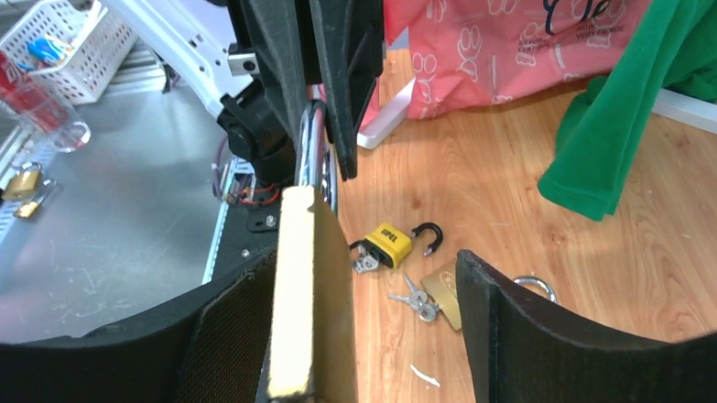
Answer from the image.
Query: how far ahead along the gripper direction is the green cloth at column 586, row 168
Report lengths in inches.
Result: 5
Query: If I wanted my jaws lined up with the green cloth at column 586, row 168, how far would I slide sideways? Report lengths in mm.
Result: right by 158
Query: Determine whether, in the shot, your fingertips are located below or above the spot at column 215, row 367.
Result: above
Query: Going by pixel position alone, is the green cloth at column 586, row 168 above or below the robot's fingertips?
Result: above
